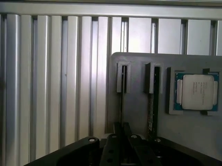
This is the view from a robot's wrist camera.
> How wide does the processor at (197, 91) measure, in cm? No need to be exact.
~5 cm
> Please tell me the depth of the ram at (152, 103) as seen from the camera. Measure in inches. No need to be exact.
~6 in
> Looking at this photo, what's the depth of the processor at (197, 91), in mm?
~161 mm
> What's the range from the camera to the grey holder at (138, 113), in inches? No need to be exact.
~7 in
